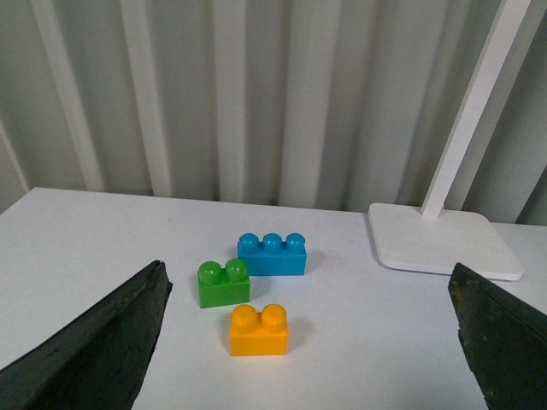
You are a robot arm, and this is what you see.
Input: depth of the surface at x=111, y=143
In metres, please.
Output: 0.681 metres.
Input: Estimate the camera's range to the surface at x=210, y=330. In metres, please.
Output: 0.410 metres.
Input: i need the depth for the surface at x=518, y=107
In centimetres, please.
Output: 59.5 centimetres.
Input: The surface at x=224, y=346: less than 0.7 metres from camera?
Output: Yes.
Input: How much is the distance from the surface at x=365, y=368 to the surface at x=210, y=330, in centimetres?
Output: 18.4 centimetres.
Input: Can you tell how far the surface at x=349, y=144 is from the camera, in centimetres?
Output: 66.2 centimetres.
